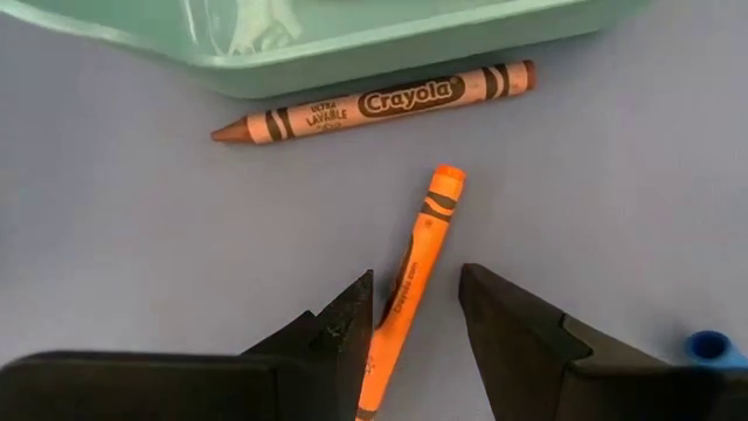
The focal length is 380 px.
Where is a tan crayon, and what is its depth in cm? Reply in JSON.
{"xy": [374, 103], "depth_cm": 10.0}
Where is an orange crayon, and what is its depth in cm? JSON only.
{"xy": [443, 199], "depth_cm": 9.7}
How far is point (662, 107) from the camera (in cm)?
10.3
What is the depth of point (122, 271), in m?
0.11
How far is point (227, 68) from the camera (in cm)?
7.8
